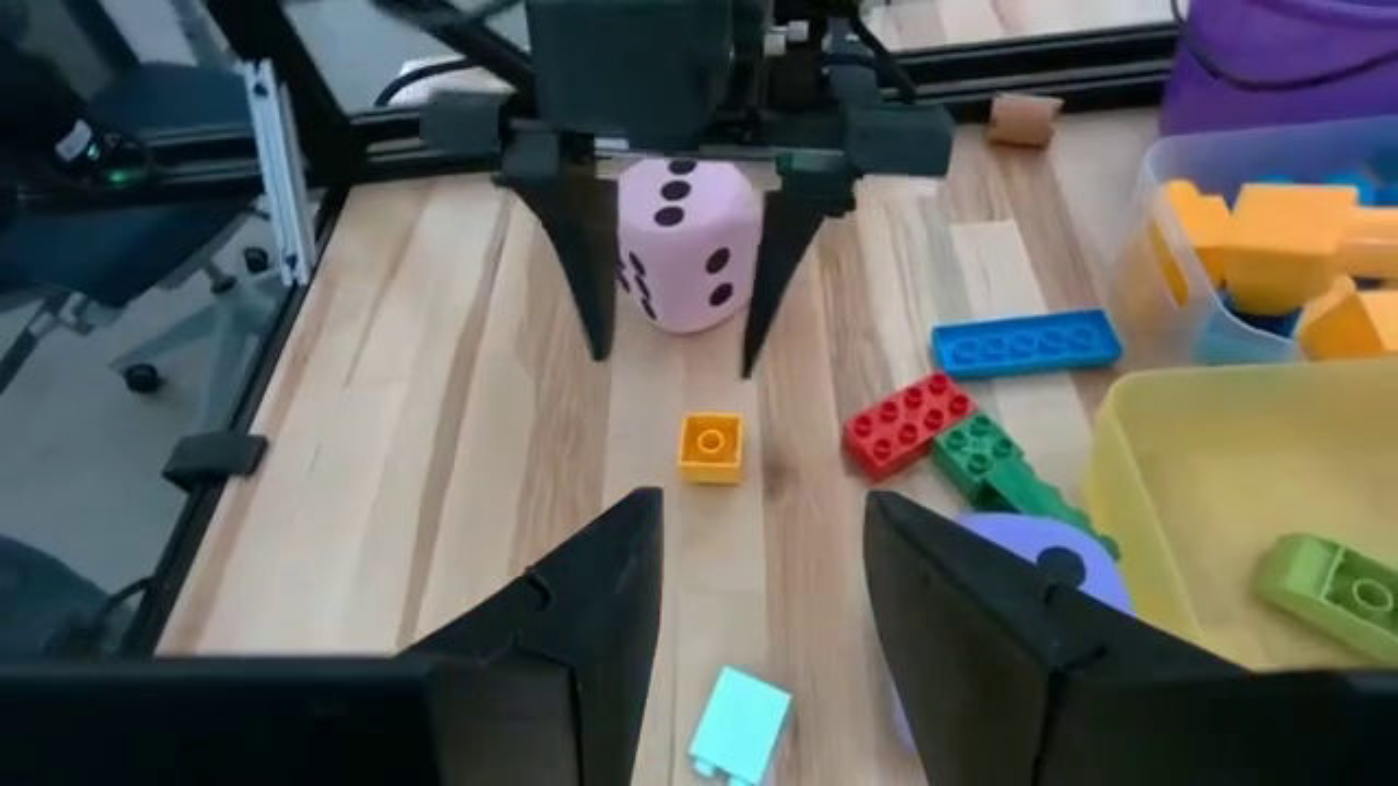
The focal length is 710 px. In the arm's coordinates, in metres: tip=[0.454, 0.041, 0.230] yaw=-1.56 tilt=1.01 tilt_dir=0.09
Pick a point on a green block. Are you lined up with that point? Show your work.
Green block: at (1318, 579)
Going straight down, the gripper lands at: (795, 776)
Gap right in the image ≈ 0.227 m
Gap up in the image ≈ 0.069 m
Image right, in the arm's axes = (cos(yaw), sin(yaw)) = (cos(-1.56), sin(-1.56)) = (0.011, -1.000)
Image up, in the arm's axes = (-sin(yaw), cos(yaw)) = (1.000, 0.011)
Move = gap right * image right + gap up * image up = 0.227 * (0.011, -1.000) + 0.069 * (1.000, 0.011) = (0.071, -0.226) m
Goal = tip + move = (0.454, 0.041) + (0.071, -0.226) = (0.525, -0.185) m
Length of the move = sqrt(0.071^2 + (-0.226)^2) = 0.237 m
Lined up (within 0.02 m)? 0.237 >= 0.02, so no
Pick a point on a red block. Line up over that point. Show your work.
Red block: at (890, 433)
Going straight down, the gripper lands at: (795, 776)
Gap right in the image ≈ 0.060 m
Gap up in the image ≈ 0.154 m
Image right, in the arm's axes = (cos(yaw), sin(yaw)) = (cos(-1.56), sin(-1.56)) = (0.011, -1.000)
Image up, in the arm's axes = (-sin(yaw), cos(yaw)) = (1.000, 0.011)
Move = gap right * image right + gap up * image up = 0.060 * (0.011, -1.000) + 0.154 * (1.000, 0.011) = (0.155, -0.058) m
Goal = tip + move = (0.454, 0.041) + (0.155, -0.058) = (0.609, -0.017) m
Length of the move = sqrt(0.155^2 + (-0.058)^2) = 0.165 m
Lined up to begin with (within 0.02 m)? 0.165 >= 0.02, so no
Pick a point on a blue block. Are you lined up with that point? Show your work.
Blue block: at (1021, 346)
Going straight down, the gripper lands at: (795, 776)
Gap right in the image ≈ 0.142 m
Gap up in the image ≈ 0.214 m
Image right, in the arm's axes = (cos(yaw), sin(yaw)) = (cos(-1.56), sin(-1.56)) = (0.011, -1.000)
Image up, in the arm's axes = (-sin(yaw), cos(yaw)) = (1.000, 0.011)
Move = gap right * image right + gap up * image up = 0.142 * (0.011, -1.000) + 0.214 * (1.000, 0.011) = (0.216, -0.140) m
Goal = tip + move = (0.454, 0.041) + (0.216, -0.140) = (0.670, -0.099) m
Length of the move = sqrt(0.216^2 + (-0.140)^2) = 0.257 m
Lined up (within 0.02 m)? 0.257 >= 0.02, so no
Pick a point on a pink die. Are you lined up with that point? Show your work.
Pink die: at (691, 206)
Going straight down, the gripper lands at: (795, 776)
Gap right in the image ≈ -0.037 m
Gap up in the image ≈ 0.269 m
Image right, in the arm's axes = (cos(yaw), sin(yaw)) = (cos(-1.56), sin(-1.56)) = (0.011, -1.000)
Image up, in the arm's axes = (-sin(yaw), cos(yaw)) = (1.000, 0.011)
Move = gap right * image right + gap up * image up = -0.037 * (0.011, -1.000) + 0.269 * (1.000, 0.011) = (0.269, 0.040) m
Goal = tip + move = (0.454, 0.041) + (0.269, 0.040) = (0.723, 0.081) m
Length of the move = sqrt(0.269^2 + 0.040^2) = 0.272 m
Lined up (within 0.02 m)? 0.272 >= 0.02, so no
